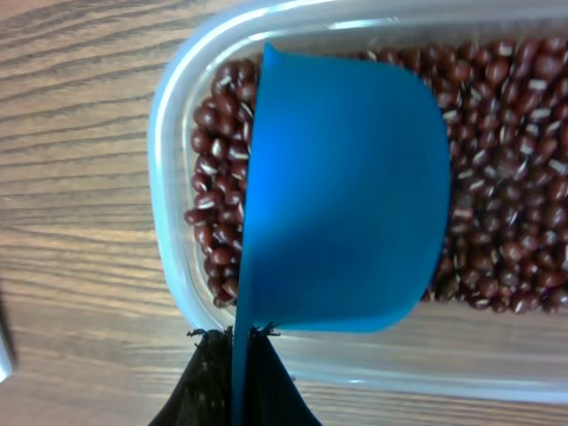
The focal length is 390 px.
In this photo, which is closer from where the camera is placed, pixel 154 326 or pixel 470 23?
pixel 470 23

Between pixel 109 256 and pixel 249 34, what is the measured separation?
5.37 inches

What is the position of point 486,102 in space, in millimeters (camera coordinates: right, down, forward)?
(68, -37, 135)

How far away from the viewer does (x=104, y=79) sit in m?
0.174

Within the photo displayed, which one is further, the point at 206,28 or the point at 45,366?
the point at 45,366

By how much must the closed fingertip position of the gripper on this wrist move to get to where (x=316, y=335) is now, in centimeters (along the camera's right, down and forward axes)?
(2.7, 3.1, 11.3)

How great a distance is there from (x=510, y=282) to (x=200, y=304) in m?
0.141

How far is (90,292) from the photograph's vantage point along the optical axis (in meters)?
0.215

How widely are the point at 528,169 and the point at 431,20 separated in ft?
0.222

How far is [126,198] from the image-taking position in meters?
0.193

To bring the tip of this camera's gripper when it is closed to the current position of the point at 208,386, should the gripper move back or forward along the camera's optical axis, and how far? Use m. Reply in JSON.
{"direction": "back", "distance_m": 0.030}

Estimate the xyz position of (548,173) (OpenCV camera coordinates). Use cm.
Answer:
(8.7, -1.3, 13.5)

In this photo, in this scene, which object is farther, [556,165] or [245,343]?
[556,165]

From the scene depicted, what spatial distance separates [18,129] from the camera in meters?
0.186

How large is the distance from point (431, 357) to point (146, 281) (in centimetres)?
15.6

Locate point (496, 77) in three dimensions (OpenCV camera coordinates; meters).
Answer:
(0.069, -0.044, 0.132)

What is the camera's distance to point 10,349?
236 millimetres

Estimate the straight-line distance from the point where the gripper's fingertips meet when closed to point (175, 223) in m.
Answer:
0.111

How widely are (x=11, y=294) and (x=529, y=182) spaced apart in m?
0.272

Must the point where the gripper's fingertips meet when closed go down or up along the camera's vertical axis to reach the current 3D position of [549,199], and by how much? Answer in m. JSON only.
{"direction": "up", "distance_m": 0.039}

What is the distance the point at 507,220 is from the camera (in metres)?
0.140

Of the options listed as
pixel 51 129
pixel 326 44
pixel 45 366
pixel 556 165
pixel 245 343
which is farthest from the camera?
pixel 45 366

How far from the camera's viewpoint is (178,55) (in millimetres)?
167

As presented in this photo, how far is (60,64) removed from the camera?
173mm

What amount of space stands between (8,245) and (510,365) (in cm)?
28.0

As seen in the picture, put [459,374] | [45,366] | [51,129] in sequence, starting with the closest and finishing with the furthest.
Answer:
[51,129] → [459,374] → [45,366]

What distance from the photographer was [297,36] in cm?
16.0
